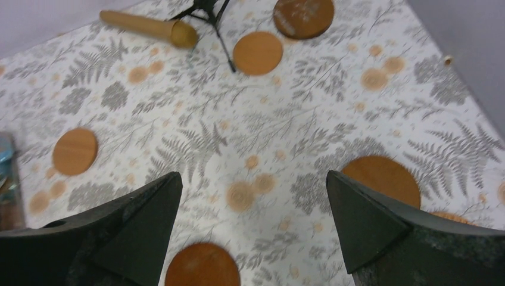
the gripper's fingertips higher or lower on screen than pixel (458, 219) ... higher
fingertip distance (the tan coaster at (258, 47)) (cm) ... 36.5
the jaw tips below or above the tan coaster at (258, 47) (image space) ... below
